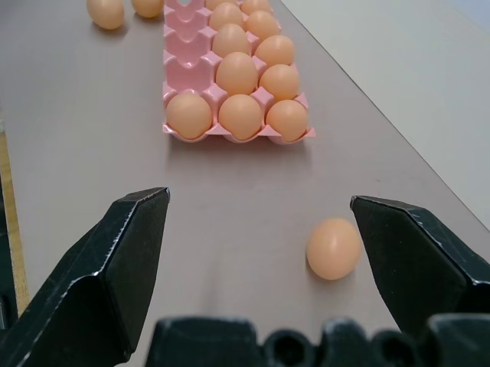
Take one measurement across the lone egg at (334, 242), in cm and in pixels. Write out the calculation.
True size ≈ 4.5 cm
Opposite edges: (334, 218), (334, 280)
Size in pixels = 280 - 218 = 62 px
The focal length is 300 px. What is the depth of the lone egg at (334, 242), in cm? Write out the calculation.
Depth = focal length * true size / size in pixels = 300 * 4.5 / 62 = 21.8 cm
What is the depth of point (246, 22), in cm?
34.9
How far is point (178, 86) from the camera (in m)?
0.287
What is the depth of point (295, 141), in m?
0.284
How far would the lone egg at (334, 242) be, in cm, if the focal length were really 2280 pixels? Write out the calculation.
Depth = focal length * true size / size in pixels = 2280 * 4.5 / 62 = 165.5 cm
